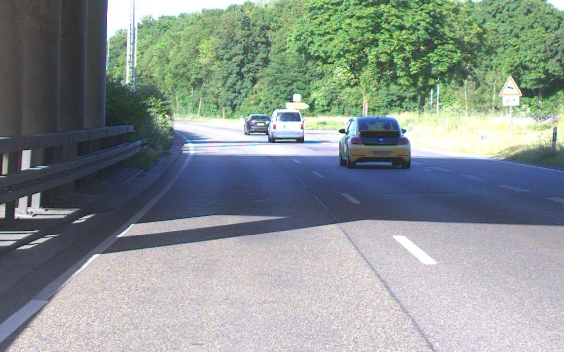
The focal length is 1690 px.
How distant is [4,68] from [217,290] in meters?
10.9

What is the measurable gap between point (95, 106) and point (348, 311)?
75.3ft

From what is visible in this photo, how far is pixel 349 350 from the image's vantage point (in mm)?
11221

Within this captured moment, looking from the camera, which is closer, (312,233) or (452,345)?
(452,345)

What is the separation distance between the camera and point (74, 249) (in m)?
19.7

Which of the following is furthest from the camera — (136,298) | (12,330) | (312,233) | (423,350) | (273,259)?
(312,233)

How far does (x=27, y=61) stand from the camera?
25.3 m

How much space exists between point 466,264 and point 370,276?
1.82 m

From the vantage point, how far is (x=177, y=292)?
15002 millimetres

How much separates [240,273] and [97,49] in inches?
780

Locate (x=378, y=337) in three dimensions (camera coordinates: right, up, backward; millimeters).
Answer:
(678, -1126, -11908)

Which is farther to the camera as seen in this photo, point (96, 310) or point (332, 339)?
point (96, 310)

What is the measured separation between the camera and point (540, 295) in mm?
14675

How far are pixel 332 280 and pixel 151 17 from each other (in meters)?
58.3

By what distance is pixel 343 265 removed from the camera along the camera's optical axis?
1769 cm

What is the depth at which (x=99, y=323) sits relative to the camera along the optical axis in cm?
1273

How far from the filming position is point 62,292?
14.9 m

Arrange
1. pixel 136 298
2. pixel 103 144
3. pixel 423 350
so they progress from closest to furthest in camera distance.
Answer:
pixel 423 350
pixel 136 298
pixel 103 144

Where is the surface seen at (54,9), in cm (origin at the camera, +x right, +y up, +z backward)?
(-409, 298, -3044)

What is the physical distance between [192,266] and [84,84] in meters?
18.7

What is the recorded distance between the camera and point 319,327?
12550 mm

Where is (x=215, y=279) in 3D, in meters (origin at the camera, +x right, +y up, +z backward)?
(-0.63, -0.98, -16.18)

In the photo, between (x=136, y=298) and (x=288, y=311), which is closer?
(x=288, y=311)
